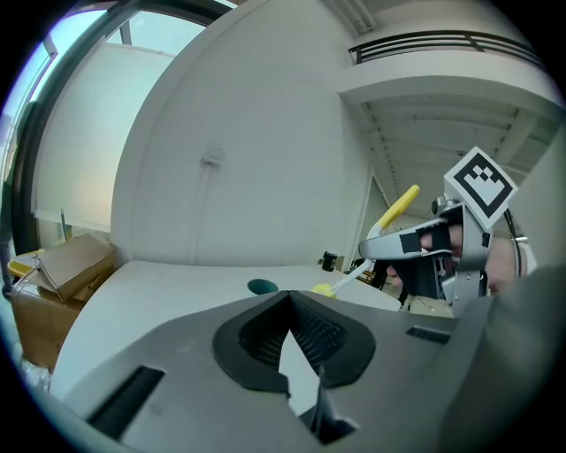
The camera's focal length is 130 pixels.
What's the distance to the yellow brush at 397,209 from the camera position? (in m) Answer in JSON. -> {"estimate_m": 0.145}
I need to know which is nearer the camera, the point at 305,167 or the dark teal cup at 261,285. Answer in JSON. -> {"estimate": "dark teal cup at 261,285"}
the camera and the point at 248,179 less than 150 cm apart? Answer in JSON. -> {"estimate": true}
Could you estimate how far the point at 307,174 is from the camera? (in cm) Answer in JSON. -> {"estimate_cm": 87.0}
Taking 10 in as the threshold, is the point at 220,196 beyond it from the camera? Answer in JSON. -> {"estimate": true}
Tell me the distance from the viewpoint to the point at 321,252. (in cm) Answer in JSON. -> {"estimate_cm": 118.9}
